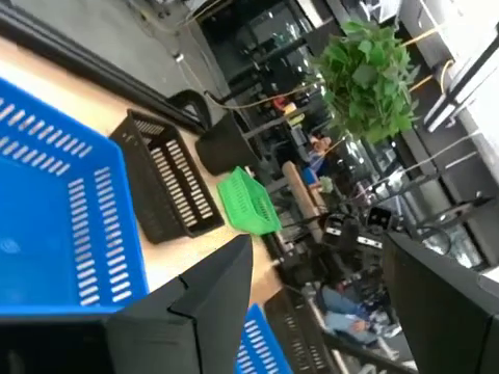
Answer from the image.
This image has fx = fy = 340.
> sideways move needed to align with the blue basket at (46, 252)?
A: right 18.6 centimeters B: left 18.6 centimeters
B
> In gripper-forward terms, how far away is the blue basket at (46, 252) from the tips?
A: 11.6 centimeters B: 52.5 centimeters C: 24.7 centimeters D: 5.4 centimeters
A
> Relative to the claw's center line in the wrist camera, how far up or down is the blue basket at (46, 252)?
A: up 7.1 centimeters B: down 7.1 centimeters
B
